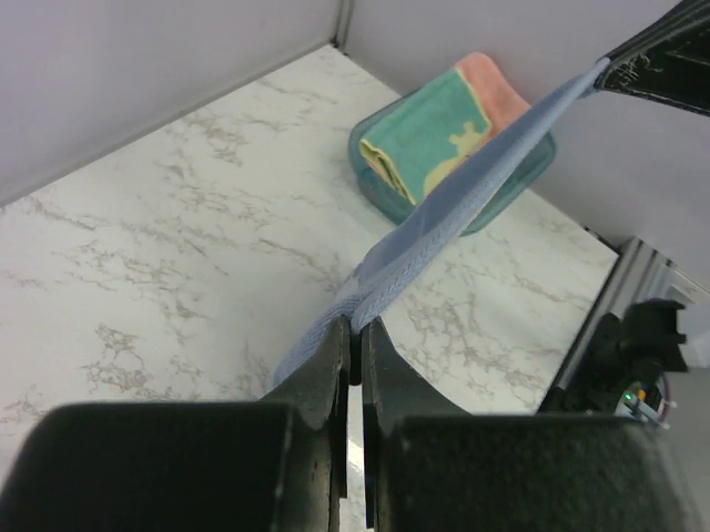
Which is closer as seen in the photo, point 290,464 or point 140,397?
point 290,464

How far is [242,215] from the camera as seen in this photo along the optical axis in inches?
25.10

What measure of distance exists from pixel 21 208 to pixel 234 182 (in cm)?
27.7

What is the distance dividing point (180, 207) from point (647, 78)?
22.33 inches

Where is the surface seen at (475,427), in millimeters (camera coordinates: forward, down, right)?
(32, 12, 9)

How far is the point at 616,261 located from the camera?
772 mm

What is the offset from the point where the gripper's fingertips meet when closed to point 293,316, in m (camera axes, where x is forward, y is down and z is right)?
(0.426, 0.046, -0.088)

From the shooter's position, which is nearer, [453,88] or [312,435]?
[312,435]

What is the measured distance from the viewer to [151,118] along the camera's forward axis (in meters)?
0.678

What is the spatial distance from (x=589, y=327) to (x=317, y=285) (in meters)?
0.426

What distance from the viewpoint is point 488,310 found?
65.0 cm

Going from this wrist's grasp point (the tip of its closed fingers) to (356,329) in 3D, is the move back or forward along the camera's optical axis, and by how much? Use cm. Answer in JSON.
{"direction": "back", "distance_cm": 2.5}

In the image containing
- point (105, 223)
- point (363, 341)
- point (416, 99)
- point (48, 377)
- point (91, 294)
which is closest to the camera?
point (363, 341)

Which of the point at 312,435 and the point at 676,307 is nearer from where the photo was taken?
the point at 312,435

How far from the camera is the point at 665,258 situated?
0.794 meters

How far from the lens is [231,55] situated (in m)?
0.733

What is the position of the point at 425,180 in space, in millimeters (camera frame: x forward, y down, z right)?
(698, -141, 103)

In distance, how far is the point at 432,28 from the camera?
31.82 inches

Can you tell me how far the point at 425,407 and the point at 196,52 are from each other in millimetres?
746

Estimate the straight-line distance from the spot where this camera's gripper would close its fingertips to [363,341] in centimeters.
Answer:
3.4

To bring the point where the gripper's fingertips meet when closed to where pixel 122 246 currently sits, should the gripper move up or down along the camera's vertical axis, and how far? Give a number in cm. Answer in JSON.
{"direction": "up", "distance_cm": 4.6}

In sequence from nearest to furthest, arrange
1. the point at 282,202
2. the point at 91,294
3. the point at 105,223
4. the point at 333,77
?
the point at 91,294 → the point at 105,223 → the point at 282,202 → the point at 333,77

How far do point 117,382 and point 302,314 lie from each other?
229 millimetres

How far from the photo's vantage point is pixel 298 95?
796 millimetres

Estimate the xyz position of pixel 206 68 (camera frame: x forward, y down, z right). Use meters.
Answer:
(0.706, -0.327, -0.253)

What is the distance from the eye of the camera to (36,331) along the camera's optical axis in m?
0.494

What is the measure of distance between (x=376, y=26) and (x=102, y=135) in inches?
22.14
